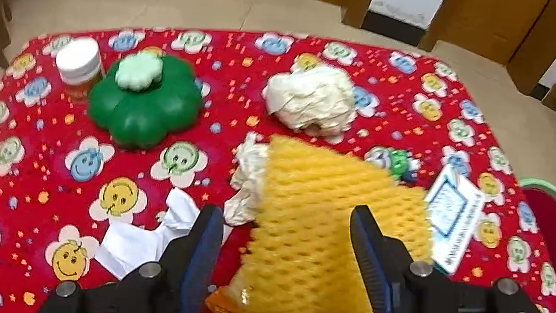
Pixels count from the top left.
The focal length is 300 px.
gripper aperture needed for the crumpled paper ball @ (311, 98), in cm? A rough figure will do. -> Approx. 7 centimeters
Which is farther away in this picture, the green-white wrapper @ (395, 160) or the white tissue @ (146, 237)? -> The green-white wrapper
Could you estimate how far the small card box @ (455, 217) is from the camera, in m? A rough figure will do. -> Approx. 0.20 meters
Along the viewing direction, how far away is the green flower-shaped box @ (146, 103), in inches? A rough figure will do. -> Approx. 8 inches
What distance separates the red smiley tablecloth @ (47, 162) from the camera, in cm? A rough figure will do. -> Approx. 18 centimeters
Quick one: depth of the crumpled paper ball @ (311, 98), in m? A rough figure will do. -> Approx. 0.22 meters
